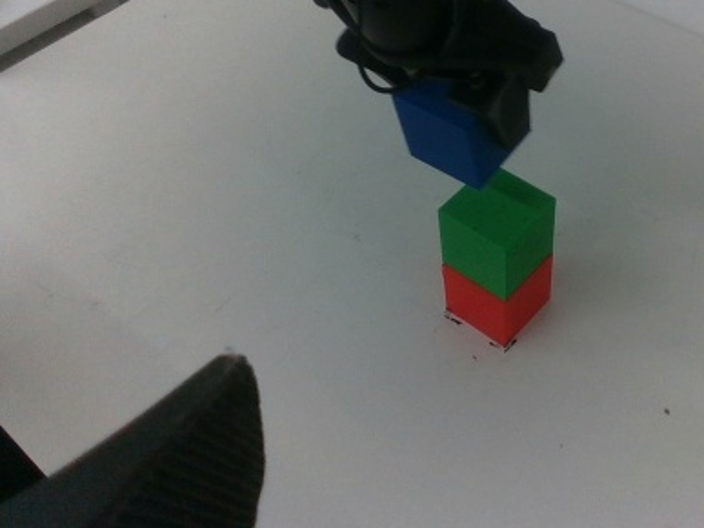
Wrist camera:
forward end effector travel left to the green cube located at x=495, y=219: 13.1 in
